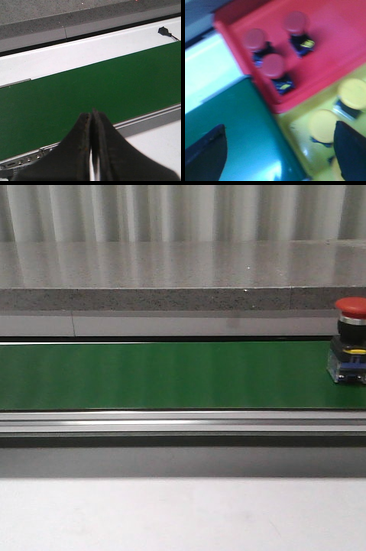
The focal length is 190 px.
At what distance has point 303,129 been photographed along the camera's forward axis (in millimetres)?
296

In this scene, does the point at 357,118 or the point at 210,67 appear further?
the point at 210,67

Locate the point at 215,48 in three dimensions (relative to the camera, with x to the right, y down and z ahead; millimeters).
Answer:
(-125, -88, 388)

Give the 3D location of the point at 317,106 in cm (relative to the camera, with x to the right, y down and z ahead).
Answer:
(6.9, 2.5, 30.2)

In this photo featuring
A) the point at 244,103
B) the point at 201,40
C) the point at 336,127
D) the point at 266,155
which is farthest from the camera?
the point at 201,40

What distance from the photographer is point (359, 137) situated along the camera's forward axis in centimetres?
9.2

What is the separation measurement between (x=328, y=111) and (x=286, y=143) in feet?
0.21

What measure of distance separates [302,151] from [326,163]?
0.04 meters

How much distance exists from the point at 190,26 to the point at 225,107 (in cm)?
19.9

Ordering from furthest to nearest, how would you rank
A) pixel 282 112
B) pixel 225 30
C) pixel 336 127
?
pixel 225 30, pixel 282 112, pixel 336 127

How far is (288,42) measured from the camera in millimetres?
354

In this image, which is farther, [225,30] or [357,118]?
[225,30]

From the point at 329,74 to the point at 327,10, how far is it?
5.32 inches

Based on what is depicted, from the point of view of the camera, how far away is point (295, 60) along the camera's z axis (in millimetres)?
339

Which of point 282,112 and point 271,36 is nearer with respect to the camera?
point 282,112

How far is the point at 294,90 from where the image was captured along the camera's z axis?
0.32 m

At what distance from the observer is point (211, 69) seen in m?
0.37

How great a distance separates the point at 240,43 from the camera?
0.37 m

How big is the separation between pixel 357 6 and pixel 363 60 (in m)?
0.13

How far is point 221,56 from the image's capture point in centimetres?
37.8

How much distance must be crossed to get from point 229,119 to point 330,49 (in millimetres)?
211

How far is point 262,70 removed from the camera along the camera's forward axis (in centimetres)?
25.8

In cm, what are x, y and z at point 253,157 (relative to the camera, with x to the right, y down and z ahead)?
(-2.6, 8.2, 22.9)
